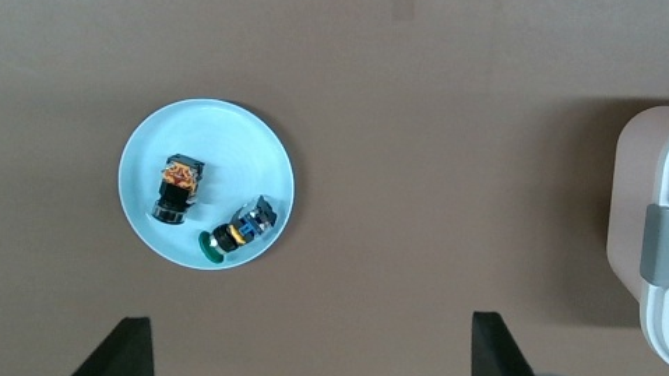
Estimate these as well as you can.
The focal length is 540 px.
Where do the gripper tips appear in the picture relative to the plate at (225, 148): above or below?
Below

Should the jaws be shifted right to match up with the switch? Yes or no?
No

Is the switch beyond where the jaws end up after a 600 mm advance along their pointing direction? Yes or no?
No

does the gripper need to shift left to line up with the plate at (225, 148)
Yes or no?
Yes

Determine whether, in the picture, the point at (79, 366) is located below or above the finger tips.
Below

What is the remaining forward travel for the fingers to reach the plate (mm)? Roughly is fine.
Around 411 mm

